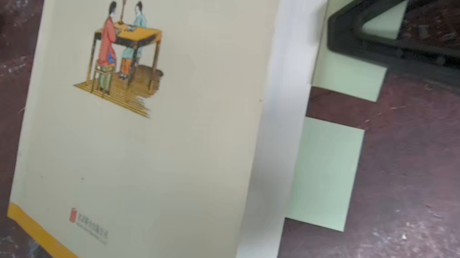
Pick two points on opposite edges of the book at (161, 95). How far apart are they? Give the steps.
Physical span: about 16.0 cm
Edge pixels: (32, 70), (302, 123)
Span in the image = sqrt((302 - 32)^2 + (123 - 70)^2) = 275 px
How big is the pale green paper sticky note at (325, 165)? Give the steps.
Physical span: about 5.1 cm
Edge pixels: (313, 224), (335, 123)
Span in the image = sqrt((335 - 313)^2 + (224 - 123)^2) = 103 px
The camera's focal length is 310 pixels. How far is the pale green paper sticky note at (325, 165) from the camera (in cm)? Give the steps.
Distance from the camera = focal length * physical span / span in the image = 310 * 5.1 / 103 = 15.3 cm
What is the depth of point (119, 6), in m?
0.150
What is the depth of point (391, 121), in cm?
15.8
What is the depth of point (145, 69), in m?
0.138
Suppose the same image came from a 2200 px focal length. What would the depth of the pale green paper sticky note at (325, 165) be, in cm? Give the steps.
Distance from the camera = focal length * physical span / span in the image = 2200 * 5.1 / 103 = 108.9 cm
